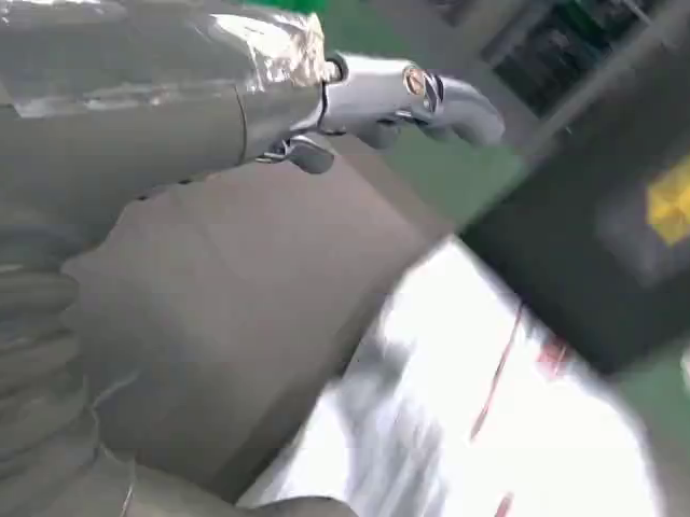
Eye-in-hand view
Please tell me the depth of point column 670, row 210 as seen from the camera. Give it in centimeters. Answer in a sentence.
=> I'd estimate 24.7 centimeters.
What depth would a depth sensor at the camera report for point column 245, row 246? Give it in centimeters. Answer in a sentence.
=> It's 23.6 centimeters away.
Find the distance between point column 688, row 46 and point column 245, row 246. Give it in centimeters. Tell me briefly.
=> About 24.3 centimeters apart.
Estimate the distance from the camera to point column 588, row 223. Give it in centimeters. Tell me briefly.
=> Maybe 27.3 centimeters.
